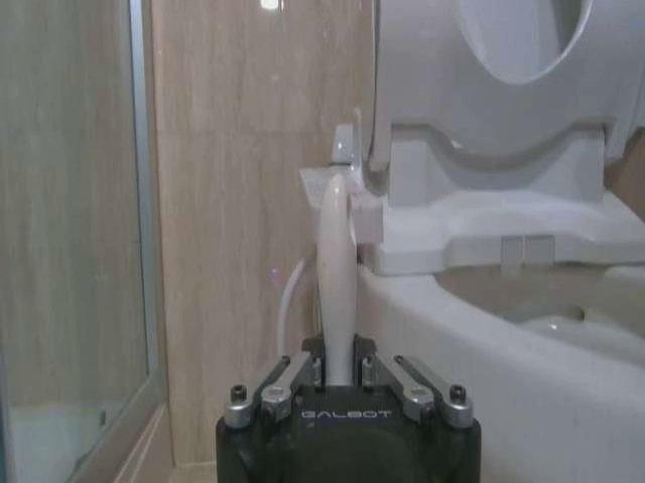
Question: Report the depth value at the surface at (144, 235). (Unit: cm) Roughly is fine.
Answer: 69 cm

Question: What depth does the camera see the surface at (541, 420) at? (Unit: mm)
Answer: 188 mm

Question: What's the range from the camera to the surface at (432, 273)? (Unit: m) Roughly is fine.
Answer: 0.39 m

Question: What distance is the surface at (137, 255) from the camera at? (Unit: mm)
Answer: 673 mm

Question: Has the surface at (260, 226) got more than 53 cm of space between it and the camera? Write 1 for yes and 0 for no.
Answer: 1

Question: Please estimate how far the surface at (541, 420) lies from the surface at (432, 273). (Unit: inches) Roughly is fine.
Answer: 8 in

